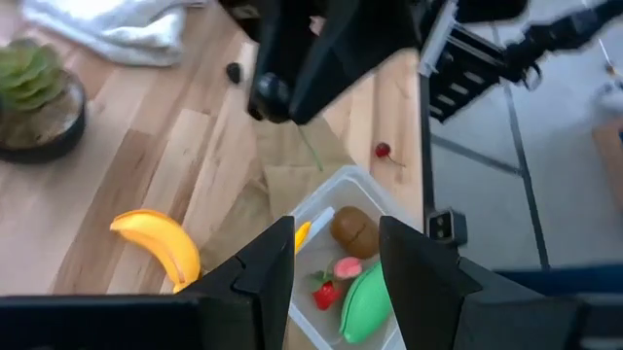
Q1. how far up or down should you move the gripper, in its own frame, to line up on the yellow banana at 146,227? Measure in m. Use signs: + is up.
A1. -0.090

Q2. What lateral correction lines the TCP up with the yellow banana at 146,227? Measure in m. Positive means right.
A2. -0.168

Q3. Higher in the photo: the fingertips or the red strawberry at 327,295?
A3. the fingertips

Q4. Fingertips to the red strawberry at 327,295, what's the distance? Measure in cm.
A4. 24.9

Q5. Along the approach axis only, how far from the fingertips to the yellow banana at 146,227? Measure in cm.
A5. 16.5

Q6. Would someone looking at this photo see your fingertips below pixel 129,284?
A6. no

